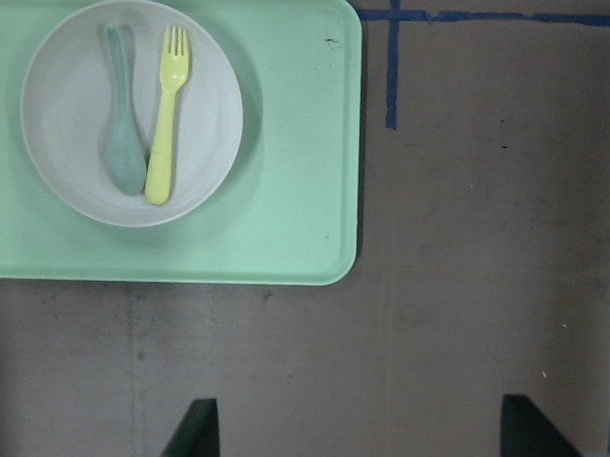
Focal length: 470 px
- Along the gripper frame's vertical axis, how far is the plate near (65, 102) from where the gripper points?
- Up 15.7 cm
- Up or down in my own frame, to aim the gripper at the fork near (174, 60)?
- Up
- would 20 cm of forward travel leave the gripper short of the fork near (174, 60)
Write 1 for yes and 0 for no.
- 1
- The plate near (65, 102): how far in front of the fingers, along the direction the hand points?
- ~27.9 cm
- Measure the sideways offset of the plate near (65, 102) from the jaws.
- Left 25.0 cm
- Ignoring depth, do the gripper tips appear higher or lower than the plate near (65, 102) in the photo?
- Lower
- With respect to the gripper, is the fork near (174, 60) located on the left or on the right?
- Left
